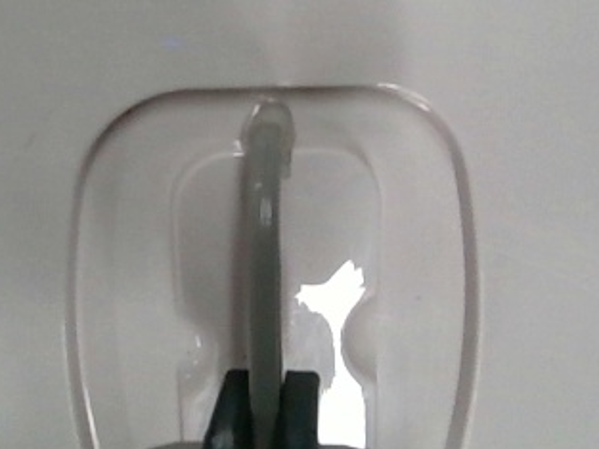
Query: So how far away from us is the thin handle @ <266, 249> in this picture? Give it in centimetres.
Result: 15.6 centimetres.
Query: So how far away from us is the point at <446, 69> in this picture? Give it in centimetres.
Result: 16.1 centimetres.
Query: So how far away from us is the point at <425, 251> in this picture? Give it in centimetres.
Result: 17.1 centimetres.
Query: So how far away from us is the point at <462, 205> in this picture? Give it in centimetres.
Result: 16.8 centimetres.
